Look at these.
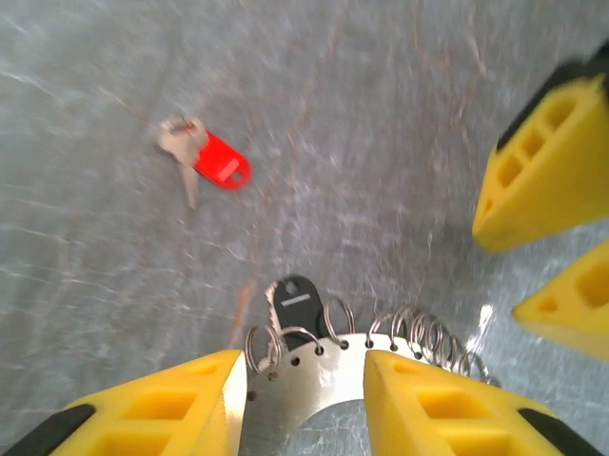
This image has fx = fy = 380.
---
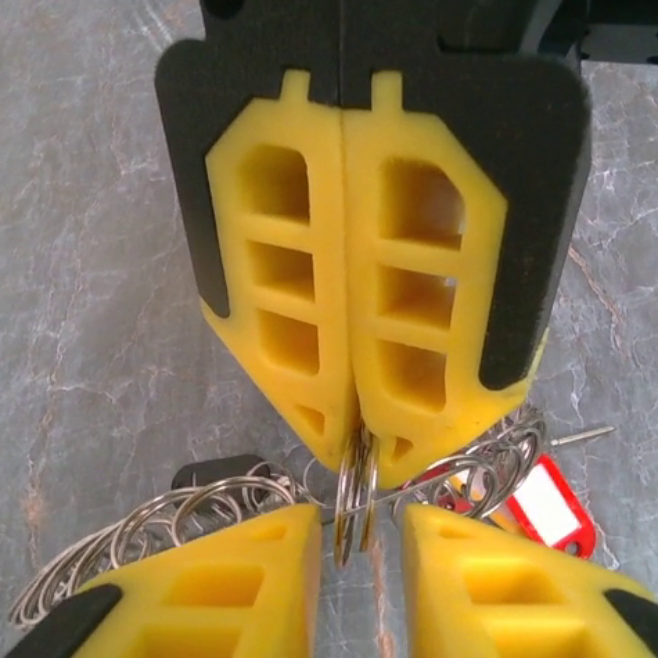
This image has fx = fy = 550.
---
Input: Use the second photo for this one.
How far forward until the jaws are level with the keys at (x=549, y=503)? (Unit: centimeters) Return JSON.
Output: {"answer_cm": 8.0}
